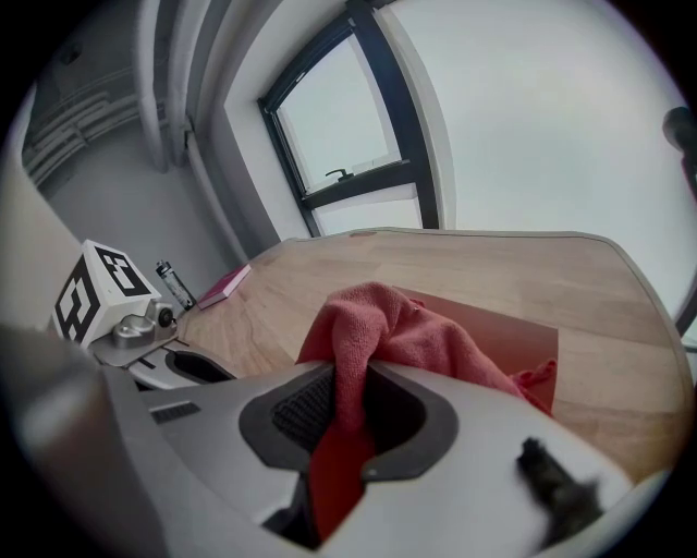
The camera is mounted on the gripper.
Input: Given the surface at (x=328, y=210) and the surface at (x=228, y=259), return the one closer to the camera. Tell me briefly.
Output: I'd say the surface at (x=328, y=210).
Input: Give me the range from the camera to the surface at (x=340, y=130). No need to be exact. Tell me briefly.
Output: That's 0.75 m.
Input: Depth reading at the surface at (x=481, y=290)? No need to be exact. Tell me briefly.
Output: Close to 0.18 m.
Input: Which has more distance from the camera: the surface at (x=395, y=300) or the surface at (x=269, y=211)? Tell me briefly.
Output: The surface at (x=269, y=211) is farther.
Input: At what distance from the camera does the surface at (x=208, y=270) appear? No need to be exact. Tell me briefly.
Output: 1.44 m.
